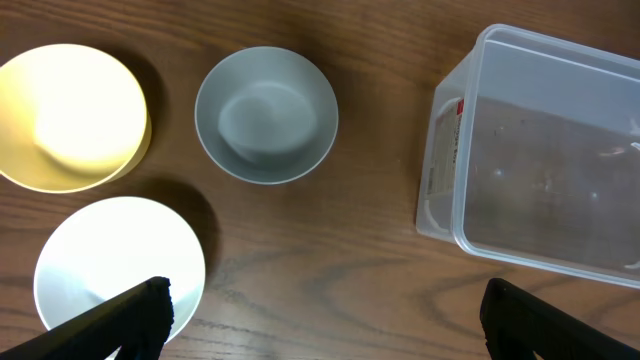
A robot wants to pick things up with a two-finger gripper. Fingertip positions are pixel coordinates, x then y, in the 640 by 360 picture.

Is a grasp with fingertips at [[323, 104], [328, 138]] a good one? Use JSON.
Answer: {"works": false, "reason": "too_narrow"}

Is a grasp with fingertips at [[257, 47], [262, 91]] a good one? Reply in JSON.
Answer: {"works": true}

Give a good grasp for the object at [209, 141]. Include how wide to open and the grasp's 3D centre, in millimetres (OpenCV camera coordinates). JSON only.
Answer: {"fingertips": [[308, 121], [343, 120]], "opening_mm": 34, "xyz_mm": [4, -56, 309]}

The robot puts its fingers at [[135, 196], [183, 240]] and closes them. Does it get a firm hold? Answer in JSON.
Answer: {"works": false, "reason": "too_narrow"}

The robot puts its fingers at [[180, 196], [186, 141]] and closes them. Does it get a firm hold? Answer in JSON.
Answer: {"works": false, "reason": "finger_hits_object"}

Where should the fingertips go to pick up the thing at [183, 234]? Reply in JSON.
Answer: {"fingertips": [[140, 254], [157, 178]]}

